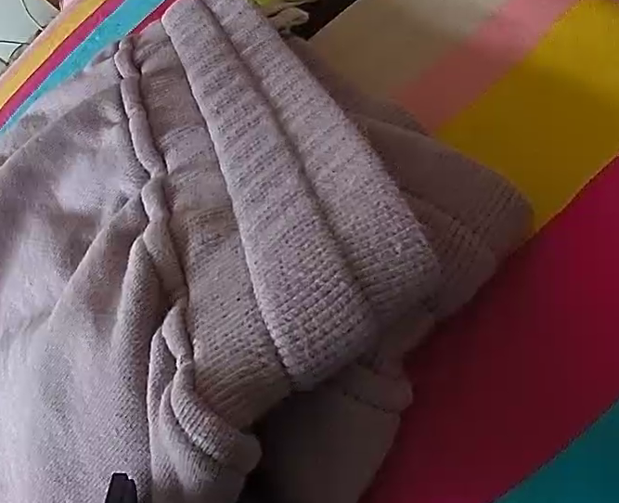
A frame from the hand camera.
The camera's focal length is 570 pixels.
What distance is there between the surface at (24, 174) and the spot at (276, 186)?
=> approx. 124 millimetres
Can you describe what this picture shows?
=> A bunched-up knitted garment with ribbed bands and thick seams lies on a brightly striped surface.
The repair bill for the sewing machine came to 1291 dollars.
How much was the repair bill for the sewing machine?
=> The repair bill was 1291 dollars.
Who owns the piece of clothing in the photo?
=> I can't tell who owns it from the photo.
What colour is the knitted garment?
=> The garment is a greyish mauve colour.
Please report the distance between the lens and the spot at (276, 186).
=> approx. 128 millimetres
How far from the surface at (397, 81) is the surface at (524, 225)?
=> approx. 70 millimetres
